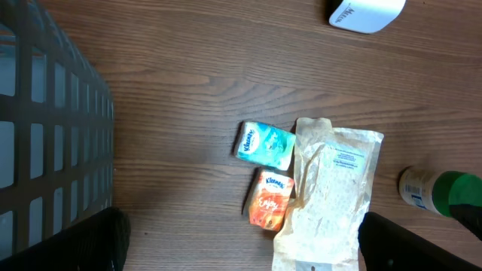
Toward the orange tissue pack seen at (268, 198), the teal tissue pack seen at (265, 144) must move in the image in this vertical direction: down.
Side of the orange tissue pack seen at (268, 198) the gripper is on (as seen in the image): left
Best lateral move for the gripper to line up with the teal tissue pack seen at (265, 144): right.
